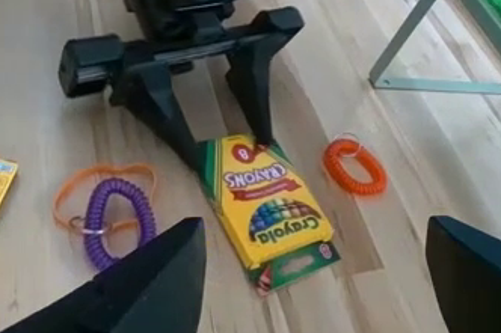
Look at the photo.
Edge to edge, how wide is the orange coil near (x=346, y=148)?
About 5.5 centimetres.
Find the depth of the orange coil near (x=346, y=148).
About 40.4 centimetres.
